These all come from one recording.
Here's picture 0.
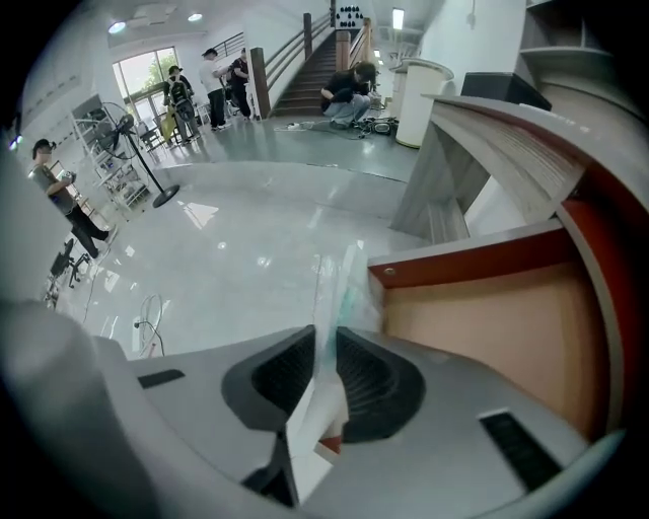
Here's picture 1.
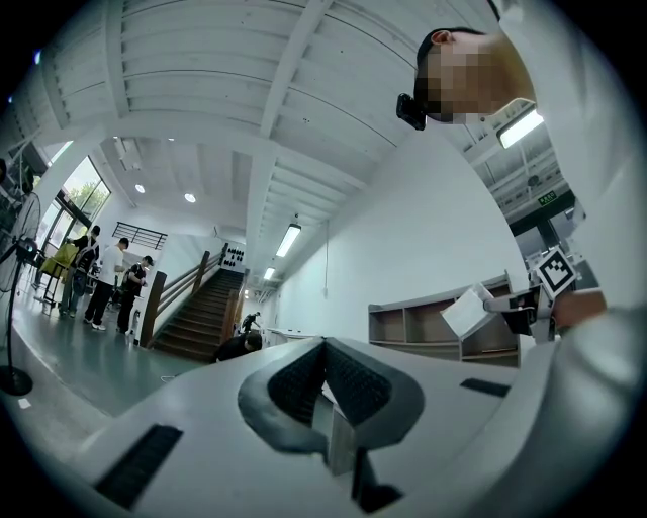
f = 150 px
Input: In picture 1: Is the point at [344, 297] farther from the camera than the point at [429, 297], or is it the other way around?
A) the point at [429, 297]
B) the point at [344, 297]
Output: B
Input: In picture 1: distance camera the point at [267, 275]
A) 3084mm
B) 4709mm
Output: B
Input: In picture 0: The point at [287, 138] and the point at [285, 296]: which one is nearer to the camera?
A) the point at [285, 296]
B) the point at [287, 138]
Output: A
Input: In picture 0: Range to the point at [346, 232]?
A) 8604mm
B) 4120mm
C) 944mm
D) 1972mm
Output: C
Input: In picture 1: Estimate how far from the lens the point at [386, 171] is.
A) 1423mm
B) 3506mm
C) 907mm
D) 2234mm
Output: A
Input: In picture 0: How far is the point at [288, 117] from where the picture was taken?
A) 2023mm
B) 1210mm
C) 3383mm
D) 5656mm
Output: A
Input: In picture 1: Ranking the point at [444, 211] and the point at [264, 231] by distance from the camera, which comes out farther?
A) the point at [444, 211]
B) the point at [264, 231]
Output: B
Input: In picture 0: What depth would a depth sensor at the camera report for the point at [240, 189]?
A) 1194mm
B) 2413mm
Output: A
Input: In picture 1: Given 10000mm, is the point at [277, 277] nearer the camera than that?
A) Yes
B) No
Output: A
